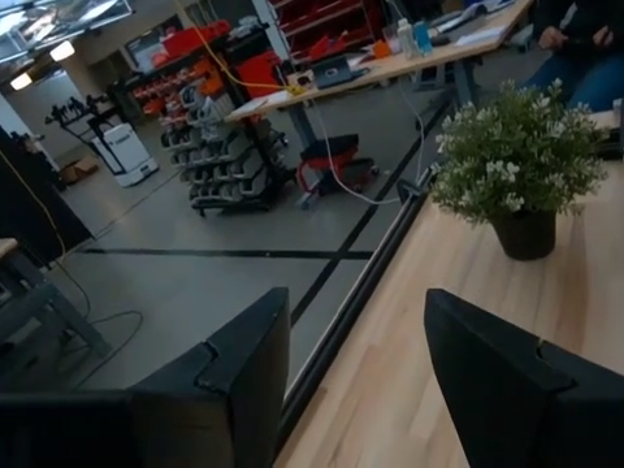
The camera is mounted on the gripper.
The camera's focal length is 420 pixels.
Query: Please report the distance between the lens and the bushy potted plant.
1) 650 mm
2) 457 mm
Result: 2)
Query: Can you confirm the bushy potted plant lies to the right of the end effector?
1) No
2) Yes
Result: 2)
